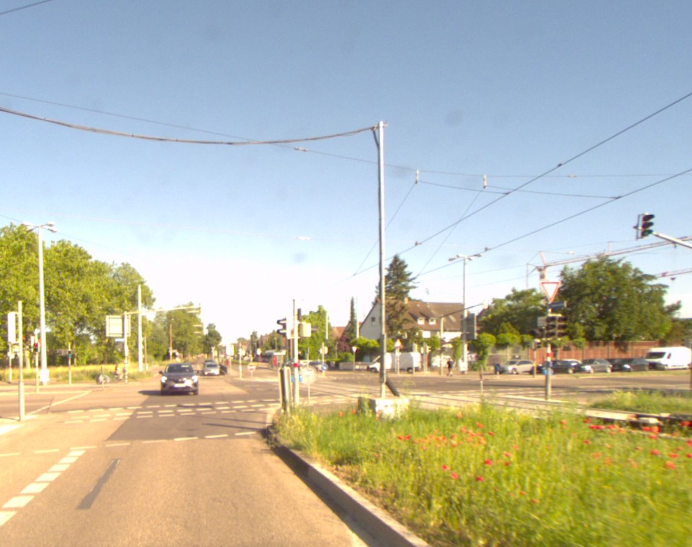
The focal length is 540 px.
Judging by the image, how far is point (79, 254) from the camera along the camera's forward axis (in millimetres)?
58380

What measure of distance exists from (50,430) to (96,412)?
181 inches

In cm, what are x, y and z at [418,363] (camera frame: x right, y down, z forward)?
(755, 1038, 6573)

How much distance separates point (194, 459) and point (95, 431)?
4.91 meters

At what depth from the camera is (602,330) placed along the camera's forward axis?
80743mm

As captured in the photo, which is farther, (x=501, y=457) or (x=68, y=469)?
(x=68, y=469)

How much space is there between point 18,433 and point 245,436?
5.84 m

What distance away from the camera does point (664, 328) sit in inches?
3561

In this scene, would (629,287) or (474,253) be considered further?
(629,287)

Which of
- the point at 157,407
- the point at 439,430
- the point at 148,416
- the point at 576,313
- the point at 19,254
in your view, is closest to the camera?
the point at 439,430

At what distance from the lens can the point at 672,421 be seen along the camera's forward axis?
15.8 metres

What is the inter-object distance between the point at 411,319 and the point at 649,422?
64.9 meters

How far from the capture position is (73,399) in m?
22.0

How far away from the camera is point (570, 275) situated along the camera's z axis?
84533 millimetres

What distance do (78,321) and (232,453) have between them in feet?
232

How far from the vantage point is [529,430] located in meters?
9.77

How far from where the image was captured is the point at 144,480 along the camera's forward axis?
6.97 metres

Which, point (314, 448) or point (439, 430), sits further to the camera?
point (439, 430)

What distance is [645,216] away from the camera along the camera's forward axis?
80.0 ft

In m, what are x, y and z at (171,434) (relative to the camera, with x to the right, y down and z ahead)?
(-4.04, 3.69, 11.77)

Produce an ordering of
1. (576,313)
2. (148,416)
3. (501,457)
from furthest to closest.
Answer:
(576,313) > (148,416) > (501,457)

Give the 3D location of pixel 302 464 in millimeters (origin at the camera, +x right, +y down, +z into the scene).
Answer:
(-634, 2805, 7848)

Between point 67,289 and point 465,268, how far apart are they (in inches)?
1727
